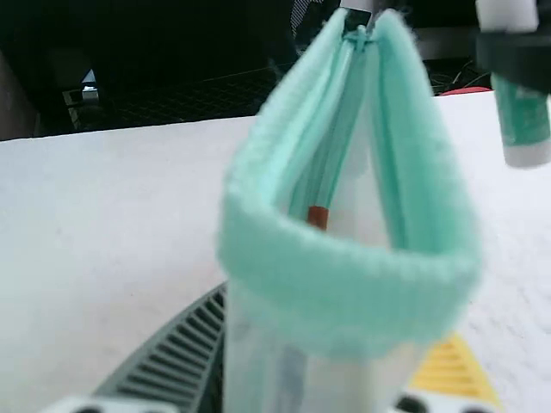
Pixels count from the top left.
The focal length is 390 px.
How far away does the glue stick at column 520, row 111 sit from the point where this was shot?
Looks like 161 millimeters.
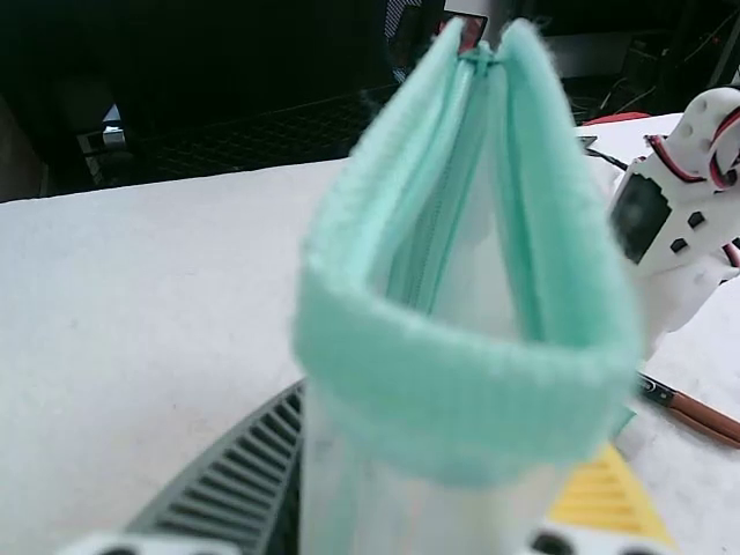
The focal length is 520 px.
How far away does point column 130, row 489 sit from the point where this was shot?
Looks like 243 millimeters.
